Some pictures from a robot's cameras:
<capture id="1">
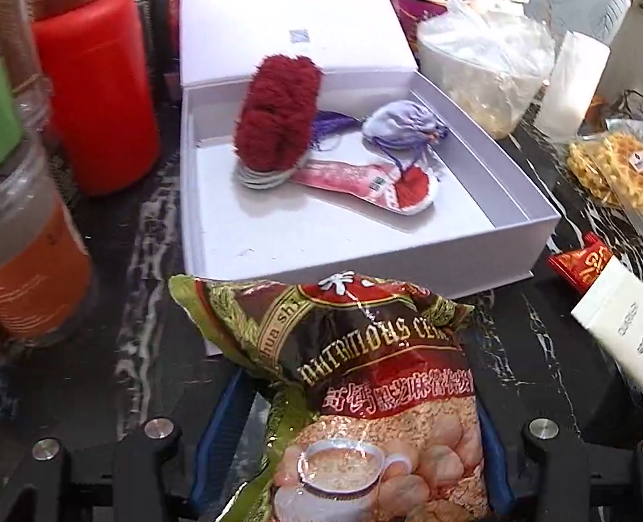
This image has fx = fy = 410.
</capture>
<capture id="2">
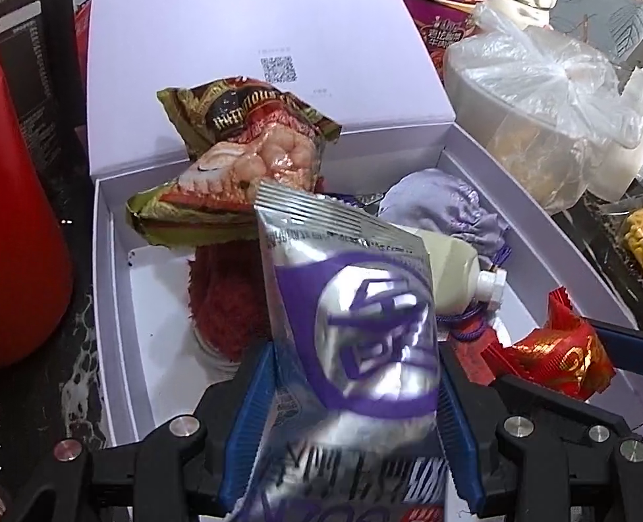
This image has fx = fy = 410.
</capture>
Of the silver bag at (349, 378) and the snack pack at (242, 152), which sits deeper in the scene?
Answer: snack pack
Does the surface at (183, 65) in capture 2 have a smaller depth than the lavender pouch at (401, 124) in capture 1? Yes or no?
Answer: yes
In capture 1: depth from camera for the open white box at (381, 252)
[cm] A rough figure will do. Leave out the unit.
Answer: 20
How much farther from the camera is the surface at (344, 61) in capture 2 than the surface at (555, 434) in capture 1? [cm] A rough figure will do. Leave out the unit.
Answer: 16
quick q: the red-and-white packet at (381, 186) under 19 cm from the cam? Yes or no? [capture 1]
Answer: no
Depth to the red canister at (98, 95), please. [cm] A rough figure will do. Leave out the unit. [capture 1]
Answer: 24
